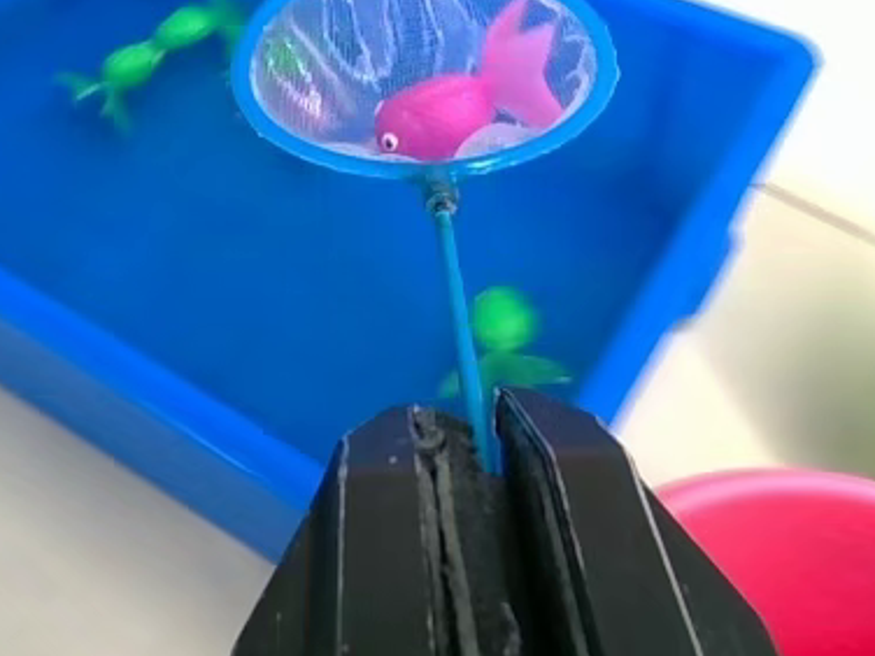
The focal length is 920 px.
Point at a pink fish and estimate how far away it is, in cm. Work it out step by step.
Position in the image: (424, 122)
Endpoints: (412, 157), (551, 47)
Apparent size = √((551 − 412)² + (157 − 47)²) = 177 px
Physical size ≈ 3.7 cm
Depth = focal length × physical size / apparent size = 920 × 3.7 / 177 = 19.2 cm
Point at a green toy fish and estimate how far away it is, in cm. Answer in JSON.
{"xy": [129, 68], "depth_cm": 32.1}
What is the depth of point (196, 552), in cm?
24.3
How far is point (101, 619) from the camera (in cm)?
23.4
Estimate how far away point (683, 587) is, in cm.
6.3
